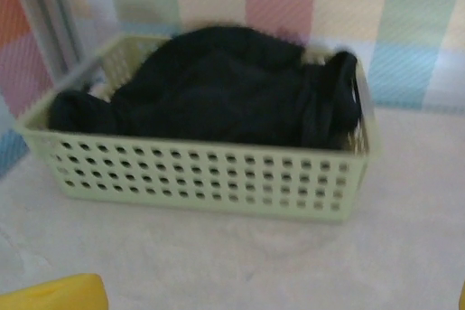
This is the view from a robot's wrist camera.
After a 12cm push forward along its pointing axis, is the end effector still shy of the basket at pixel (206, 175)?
Yes.
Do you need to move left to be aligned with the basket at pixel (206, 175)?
Yes.
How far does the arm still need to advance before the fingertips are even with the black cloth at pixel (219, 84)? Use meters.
0.274m.
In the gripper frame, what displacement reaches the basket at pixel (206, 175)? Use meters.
Left by 0.063m; down by 0.073m; forward by 0.197m.
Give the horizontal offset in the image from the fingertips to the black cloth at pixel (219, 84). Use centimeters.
Left by 5.9cm.
